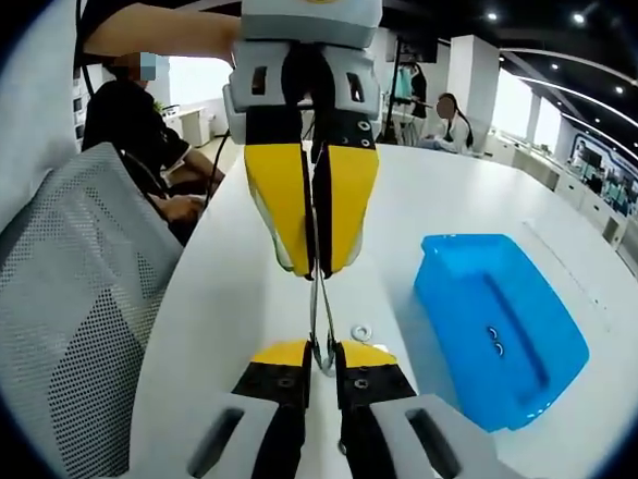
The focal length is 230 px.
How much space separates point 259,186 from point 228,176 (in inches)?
14.90

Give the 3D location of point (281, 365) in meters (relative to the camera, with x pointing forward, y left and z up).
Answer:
(0.081, 0.015, -0.050)

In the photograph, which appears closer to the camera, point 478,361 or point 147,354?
point 478,361

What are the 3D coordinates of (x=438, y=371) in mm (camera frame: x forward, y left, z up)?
(134, -88, -99)

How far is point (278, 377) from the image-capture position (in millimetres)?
73

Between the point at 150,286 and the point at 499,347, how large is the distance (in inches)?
13.37

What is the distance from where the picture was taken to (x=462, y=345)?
12.3cm

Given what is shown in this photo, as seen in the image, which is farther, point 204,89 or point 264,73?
point 204,89

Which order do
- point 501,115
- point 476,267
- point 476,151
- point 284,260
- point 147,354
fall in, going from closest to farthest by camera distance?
point 284,260
point 147,354
point 476,267
point 476,151
point 501,115

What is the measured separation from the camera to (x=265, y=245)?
247 millimetres

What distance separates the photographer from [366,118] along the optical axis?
0.299 ft

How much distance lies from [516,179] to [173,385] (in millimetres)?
998

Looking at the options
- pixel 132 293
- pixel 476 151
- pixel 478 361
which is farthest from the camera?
pixel 476 151

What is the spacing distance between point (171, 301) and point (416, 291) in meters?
0.228

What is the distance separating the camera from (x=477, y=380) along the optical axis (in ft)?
0.325

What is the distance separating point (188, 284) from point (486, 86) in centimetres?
471.7

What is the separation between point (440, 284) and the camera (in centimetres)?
15.6

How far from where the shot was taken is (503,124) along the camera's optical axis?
10.290 feet

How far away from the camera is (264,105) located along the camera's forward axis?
0.270ft

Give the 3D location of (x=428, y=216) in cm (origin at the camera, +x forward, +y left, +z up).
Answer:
(31.4, -16.2, 3.5)

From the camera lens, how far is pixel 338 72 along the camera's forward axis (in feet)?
0.311

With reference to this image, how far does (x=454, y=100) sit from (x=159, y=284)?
2.299 meters

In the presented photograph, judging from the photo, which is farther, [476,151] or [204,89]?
[204,89]
